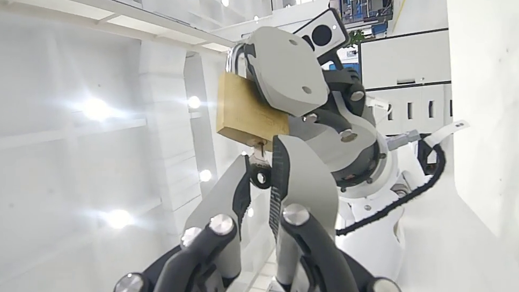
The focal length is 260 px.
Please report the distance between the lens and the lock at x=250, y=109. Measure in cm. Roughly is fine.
It's roughly 16 cm from the lens.

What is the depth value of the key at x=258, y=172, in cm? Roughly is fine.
Roughly 15 cm from the viewpoint.

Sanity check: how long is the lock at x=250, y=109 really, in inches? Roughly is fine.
Estimated 2 in.

